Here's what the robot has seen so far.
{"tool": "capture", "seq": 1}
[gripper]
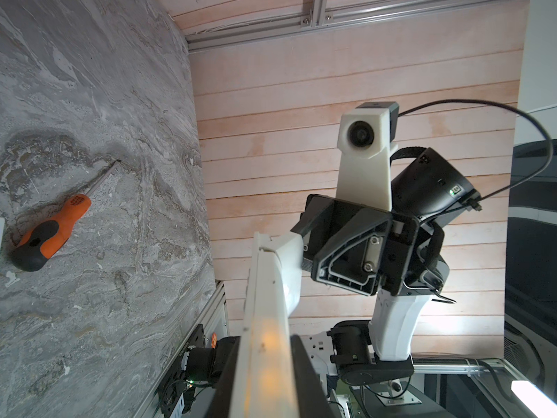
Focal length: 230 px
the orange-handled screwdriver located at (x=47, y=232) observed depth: 22.7 centimeters.
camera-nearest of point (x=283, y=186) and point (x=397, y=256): Point (x=397, y=256).
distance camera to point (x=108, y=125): 35.1 centimeters.
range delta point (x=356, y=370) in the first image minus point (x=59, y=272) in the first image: 15.1 centimeters.
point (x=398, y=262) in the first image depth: 20.2 centimeters.
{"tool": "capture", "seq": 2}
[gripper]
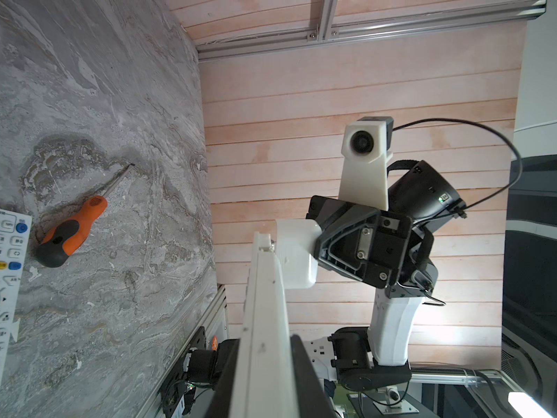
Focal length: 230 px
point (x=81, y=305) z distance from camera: 27.6 centimeters.
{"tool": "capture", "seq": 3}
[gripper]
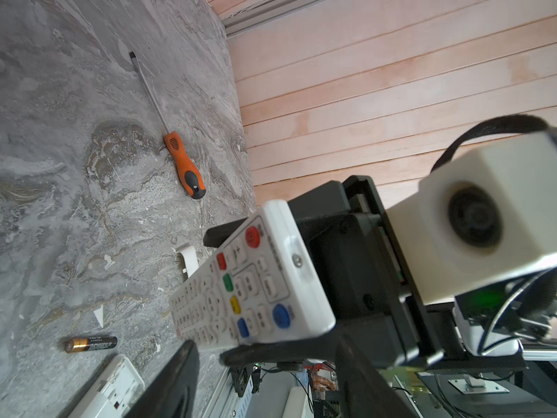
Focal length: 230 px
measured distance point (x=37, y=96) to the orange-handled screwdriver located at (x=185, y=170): 17.8 centimeters.
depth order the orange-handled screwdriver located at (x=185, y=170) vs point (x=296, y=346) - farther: The orange-handled screwdriver located at (x=185, y=170).
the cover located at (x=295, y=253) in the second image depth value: 17.7 centimeters.
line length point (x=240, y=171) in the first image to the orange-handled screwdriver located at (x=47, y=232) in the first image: 58.2 centimeters.
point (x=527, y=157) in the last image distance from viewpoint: 6.3 centimeters.
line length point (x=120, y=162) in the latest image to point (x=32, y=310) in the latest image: 15.6 centimeters.
